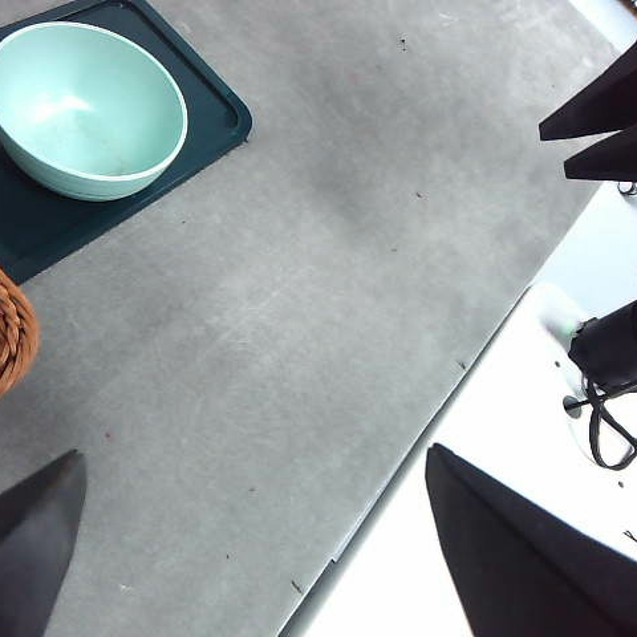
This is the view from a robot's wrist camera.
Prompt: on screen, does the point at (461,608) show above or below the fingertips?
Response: In the 2D image, the point at (461,608) is below the fingertips.

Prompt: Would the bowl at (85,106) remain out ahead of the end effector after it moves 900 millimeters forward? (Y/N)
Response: N.

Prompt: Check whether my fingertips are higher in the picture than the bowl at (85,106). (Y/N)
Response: N.

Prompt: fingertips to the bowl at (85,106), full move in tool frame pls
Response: In the end effector's own frame, reaching the bowl at (85,106) takes a move of 122 millimeters to the left, 62 millimeters up and 344 millimeters forward.

